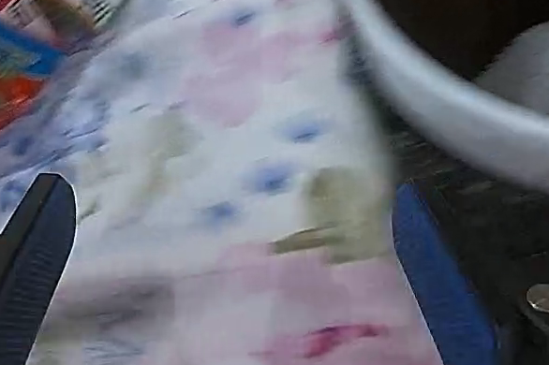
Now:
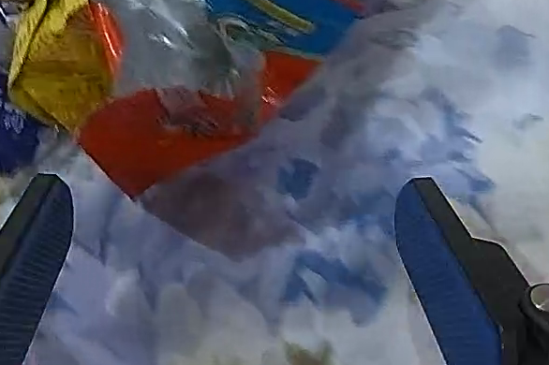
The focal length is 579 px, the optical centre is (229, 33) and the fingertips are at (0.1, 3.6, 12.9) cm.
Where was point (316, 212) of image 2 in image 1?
[25, 163]
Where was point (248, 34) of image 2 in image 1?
out of view
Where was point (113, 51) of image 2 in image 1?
out of view
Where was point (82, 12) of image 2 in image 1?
out of view
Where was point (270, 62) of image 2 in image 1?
[15, 81]
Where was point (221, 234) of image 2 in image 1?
out of view
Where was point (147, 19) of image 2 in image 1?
out of view
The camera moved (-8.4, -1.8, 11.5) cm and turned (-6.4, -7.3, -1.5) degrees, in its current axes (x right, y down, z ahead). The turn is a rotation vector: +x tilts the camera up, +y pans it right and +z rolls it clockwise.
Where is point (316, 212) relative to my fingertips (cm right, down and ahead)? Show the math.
Match in image 1: (25, 163)
Lens distortion: too large to triangulate
Depth by eye ≈ 14.6 cm
Right of the camera ≈ 2.3 cm
Down from the camera ≈ 4.7 cm
From the fingertips = (right, down, depth) − fingertips = (2.3, 4.7, 14.6) − (0.1, 3.6, 12.9) = (2.2, 1.1, 1.7) cm
Between the fingers? maybe
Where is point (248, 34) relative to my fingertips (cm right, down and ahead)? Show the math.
Match in image 1: out of view, so can't triangulate
Depth by eye ≈ 15.6 cm
Right of the camera = (x − centre x) × depth ÷ focal length = (248 − 229) × 15.6 ÷ 579 = 0.5 cm
Down from the camera = (y − centre y) × depth ÷ focal length = (34 − 33) × 15.6 ÷ 579 = 0.0 cm
From the fingertips = (right, down, depth) − fingertips = (0.5, 0.0, 15.6) − (0.1, 3.6, 12.9) = (0.4, -3.6, 2.7) cm
Between the fingers? no
